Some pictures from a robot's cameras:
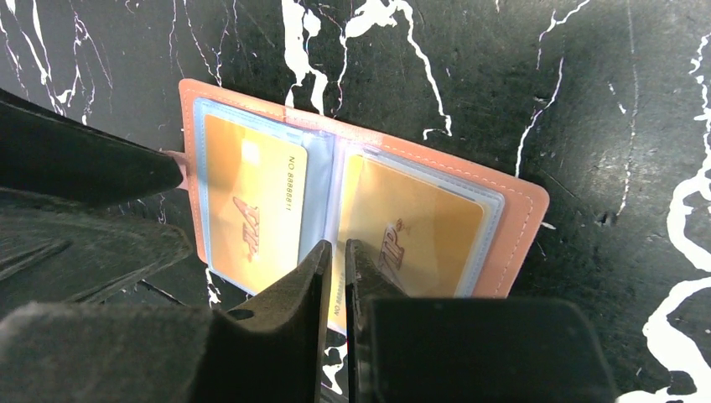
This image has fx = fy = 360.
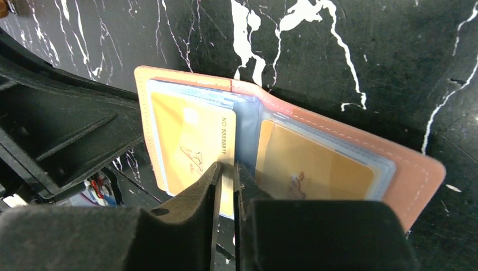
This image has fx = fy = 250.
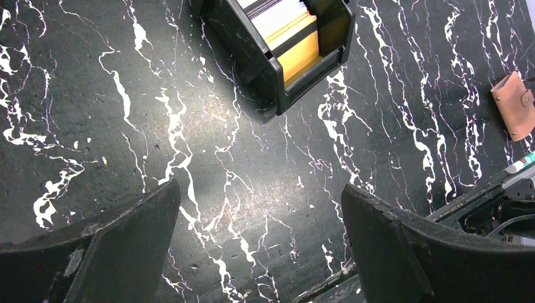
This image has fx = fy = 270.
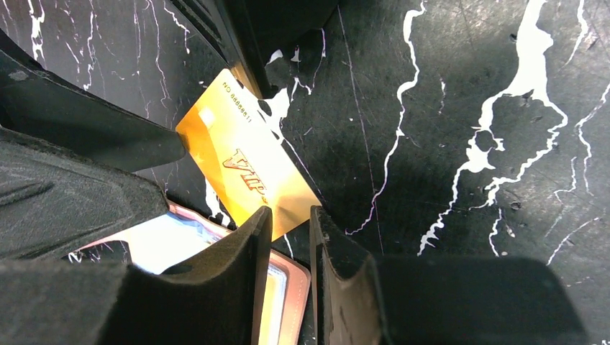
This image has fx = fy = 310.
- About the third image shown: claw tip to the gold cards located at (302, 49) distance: 9.1 inches
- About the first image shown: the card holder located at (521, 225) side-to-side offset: 2.4 inches right
